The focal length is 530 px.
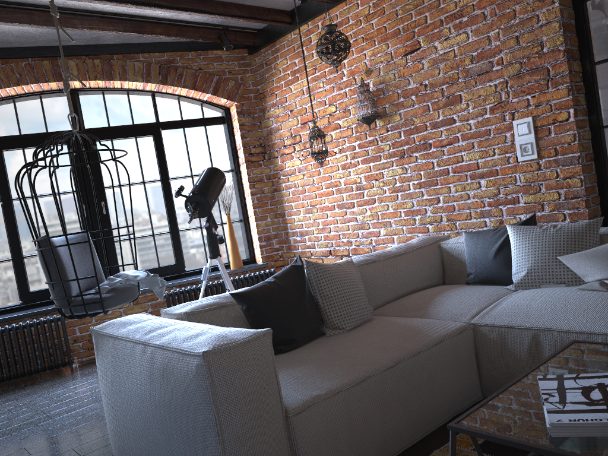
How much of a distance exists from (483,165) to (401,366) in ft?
6.25

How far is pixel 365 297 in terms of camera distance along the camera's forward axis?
2713 mm

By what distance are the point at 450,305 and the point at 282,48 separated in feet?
10.3

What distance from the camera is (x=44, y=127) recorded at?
127ft

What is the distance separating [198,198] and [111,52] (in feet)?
5.71

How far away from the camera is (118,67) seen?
4.73 meters

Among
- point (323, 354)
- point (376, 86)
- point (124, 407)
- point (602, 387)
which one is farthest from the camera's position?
point (376, 86)

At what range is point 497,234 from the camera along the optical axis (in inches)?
119

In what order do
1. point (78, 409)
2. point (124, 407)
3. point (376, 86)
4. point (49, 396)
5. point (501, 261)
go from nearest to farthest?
point (124, 407), point (501, 261), point (78, 409), point (49, 396), point (376, 86)

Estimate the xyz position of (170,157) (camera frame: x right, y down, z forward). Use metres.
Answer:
(-10.52, -5.87, 41.57)

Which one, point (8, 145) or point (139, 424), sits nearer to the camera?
point (139, 424)

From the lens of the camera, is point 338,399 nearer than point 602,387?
No

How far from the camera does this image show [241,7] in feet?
14.1

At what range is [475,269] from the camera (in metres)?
3.05

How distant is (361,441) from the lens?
1895 millimetres

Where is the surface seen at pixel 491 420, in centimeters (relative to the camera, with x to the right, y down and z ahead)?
(48, 48, 134)

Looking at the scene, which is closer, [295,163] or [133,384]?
[133,384]

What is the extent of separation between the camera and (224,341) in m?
1.64

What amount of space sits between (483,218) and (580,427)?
2.51 metres

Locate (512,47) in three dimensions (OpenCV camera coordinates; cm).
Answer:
(129, -113, 324)

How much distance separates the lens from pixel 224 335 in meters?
1.69

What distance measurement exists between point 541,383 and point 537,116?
221 cm

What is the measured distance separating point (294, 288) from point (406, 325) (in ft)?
1.82
